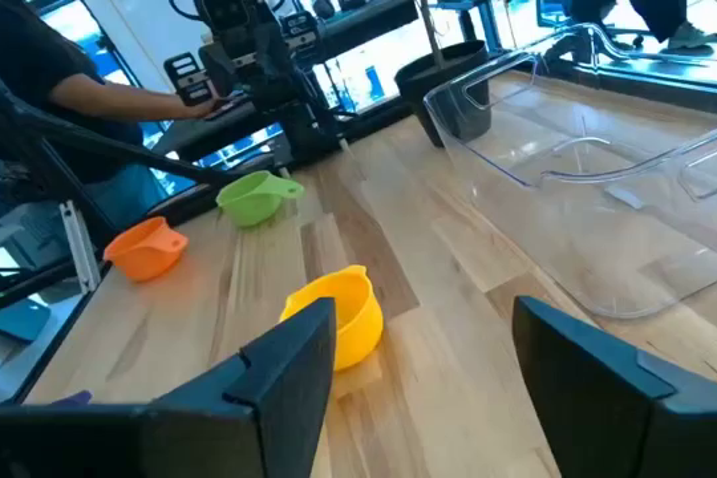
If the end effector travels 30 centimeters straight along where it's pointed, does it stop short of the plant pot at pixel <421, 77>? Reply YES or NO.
YES

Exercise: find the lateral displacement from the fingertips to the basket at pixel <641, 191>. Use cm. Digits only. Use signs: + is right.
11.4

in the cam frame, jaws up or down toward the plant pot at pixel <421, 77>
up

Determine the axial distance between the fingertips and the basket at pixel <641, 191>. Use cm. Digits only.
11.0

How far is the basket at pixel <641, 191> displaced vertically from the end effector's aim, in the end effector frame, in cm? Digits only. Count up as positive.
0.5

